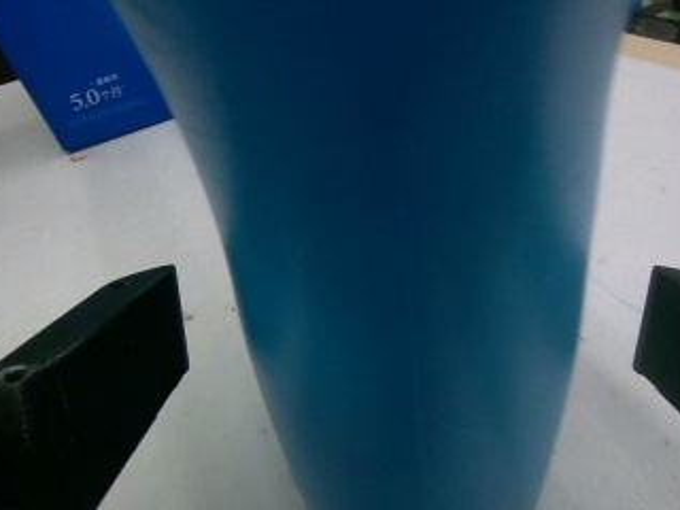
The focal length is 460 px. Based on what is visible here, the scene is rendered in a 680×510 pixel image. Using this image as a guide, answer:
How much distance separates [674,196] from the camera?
197 mm

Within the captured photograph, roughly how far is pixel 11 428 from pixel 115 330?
0.77 inches

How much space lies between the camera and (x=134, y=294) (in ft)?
0.266

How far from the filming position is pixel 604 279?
0.169 meters

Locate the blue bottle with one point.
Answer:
(406,245)

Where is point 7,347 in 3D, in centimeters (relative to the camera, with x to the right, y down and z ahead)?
(-13.1, 3.7, 18.9)

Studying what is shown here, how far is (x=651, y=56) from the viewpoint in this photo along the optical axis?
1.013ft

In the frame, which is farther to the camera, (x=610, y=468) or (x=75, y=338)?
(x=610, y=468)

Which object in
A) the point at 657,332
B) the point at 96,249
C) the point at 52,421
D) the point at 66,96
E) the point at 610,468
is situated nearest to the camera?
the point at 52,421

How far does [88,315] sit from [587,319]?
0.151 metres

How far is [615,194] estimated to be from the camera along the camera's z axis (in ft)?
0.670

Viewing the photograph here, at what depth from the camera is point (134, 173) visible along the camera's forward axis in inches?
11.22

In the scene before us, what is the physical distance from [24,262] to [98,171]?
0.083 metres

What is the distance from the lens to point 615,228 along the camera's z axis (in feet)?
0.618

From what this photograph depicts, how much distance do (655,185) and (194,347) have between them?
0.213 meters

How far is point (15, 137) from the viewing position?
1.169ft

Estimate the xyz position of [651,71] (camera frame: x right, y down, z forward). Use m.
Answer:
(0.207, -0.122, 0.292)

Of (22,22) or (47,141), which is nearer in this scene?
(22,22)
